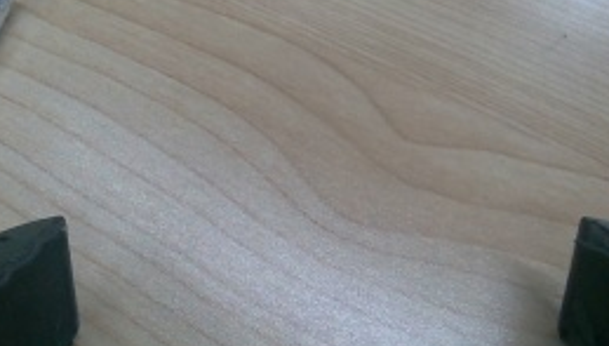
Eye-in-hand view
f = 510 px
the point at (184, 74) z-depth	12.6 cm
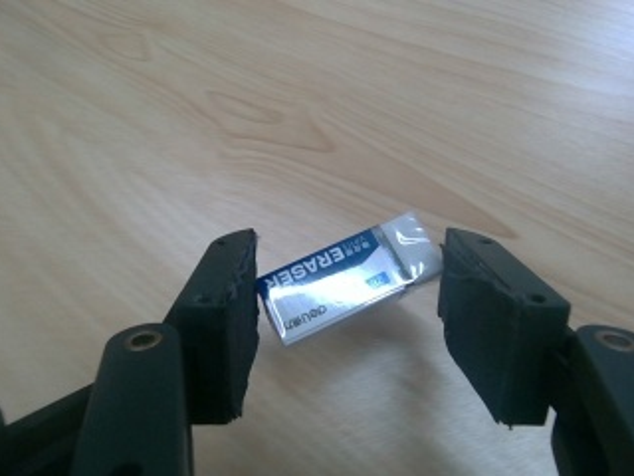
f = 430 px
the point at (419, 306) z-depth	13.6 cm
